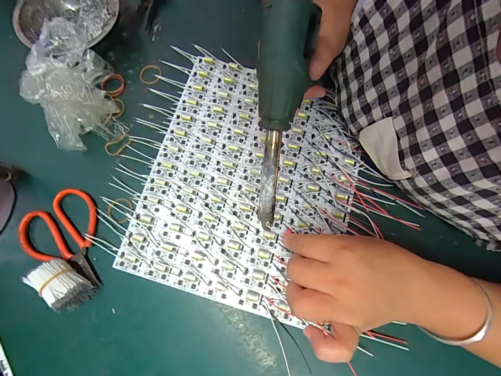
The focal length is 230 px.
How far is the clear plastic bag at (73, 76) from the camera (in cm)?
26.3
